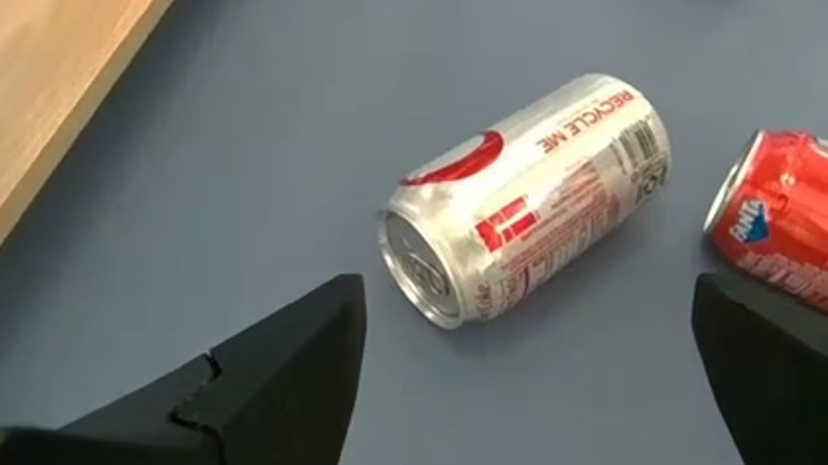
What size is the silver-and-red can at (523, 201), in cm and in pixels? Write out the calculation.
True span ≈ 12.7 cm
Opposite edges: (395, 279), (661, 120)
Apparent span = √((661 - 395)² + (279 - 120)²) = 310 px
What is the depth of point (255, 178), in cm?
29.9
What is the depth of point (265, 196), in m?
0.29
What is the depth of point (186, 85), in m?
0.33
